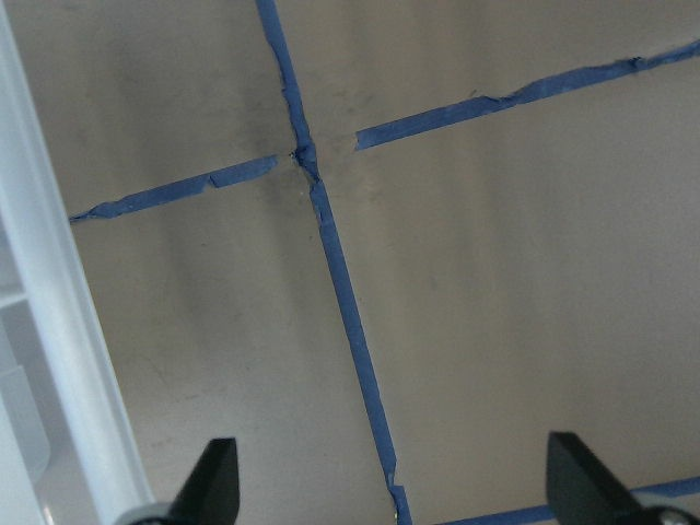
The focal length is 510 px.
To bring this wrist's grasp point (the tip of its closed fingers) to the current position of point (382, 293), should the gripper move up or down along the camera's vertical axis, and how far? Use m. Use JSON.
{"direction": "up", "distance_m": 0.040}

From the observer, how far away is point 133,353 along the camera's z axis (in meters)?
0.311

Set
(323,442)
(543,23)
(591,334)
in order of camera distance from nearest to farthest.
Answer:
(543,23)
(591,334)
(323,442)

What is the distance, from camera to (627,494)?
0.111 m

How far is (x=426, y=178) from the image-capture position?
0.913 ft

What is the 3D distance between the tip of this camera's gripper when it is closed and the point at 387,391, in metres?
0.141

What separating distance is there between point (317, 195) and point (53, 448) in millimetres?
239

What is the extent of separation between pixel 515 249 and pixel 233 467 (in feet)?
0.642

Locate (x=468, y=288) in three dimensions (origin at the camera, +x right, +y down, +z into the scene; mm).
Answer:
(63, 16, 285)

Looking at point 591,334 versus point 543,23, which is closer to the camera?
point 543,23

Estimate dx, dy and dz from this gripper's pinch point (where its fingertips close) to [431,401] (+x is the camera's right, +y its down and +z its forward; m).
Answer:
(0.033, 0.024, 0.138)

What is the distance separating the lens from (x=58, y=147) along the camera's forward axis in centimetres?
29.6

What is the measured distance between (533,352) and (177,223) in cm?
21.8

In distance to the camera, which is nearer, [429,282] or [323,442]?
[429,282]

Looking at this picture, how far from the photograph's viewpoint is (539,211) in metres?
0.275

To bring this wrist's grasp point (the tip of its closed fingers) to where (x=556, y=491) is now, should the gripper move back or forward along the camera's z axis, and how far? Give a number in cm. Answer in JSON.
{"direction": "back", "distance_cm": 2.0}

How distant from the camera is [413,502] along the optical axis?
30.8 centimetres

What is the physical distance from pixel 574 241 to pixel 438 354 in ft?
0.323

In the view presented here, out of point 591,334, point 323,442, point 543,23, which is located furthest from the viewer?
point 323,442

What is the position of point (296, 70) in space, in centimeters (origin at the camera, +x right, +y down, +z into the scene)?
(-3.3, -10.3, 27.6)

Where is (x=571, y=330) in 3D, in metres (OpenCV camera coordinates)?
(0.120, 0.040, 0.283)

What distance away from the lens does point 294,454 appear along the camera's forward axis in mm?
311

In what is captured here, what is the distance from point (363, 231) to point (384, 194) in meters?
0.024

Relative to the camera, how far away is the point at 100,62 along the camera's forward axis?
0.938 feet

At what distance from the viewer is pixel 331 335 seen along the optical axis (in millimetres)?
297

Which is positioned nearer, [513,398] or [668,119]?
[668,119]

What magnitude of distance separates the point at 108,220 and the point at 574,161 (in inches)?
10.49
